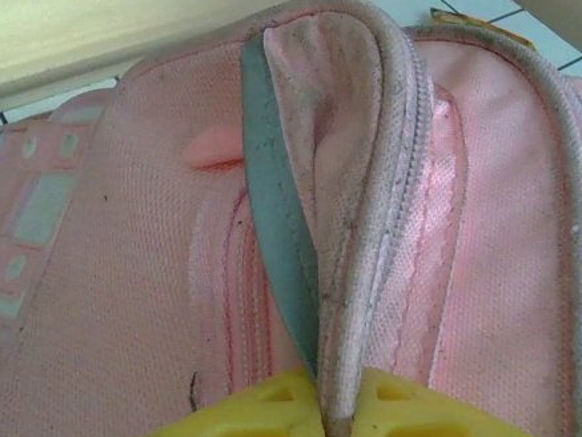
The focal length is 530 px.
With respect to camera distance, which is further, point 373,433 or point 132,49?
point 132,49

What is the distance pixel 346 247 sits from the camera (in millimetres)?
91

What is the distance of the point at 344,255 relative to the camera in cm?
9.0

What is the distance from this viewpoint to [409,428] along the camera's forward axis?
0.07 meters

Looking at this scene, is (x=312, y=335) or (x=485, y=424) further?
(x=312, y=335)

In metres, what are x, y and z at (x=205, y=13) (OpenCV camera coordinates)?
(-0.086, -0.206, 0.529)

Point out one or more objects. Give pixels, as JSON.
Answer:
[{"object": "bag", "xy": [505, 227]}]

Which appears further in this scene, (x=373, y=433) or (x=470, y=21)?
(x=470, y=21)

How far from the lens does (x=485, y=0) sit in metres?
0.65

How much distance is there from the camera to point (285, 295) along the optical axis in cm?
10.3

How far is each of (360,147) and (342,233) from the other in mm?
19

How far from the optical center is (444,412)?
0.241 ft

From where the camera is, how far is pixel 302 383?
0.277 ft

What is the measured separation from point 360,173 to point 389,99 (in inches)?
0.69

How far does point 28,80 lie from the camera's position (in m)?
0.46

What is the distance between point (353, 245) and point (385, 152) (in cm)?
2.0

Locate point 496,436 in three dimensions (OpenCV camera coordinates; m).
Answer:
(0.026, 0.028, 0.067)
